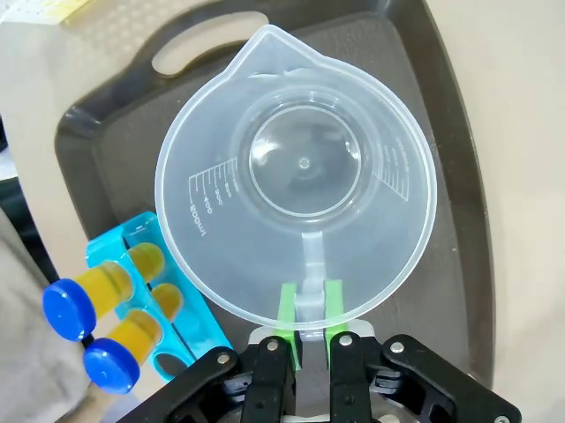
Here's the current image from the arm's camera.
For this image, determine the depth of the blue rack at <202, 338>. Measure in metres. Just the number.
0.240
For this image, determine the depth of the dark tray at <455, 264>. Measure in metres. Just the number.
0.231
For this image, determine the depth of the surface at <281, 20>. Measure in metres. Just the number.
0.182
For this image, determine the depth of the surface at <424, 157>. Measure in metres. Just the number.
0.097
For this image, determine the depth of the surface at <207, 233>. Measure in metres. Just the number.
0.129
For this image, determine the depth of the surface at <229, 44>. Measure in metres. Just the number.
0.197
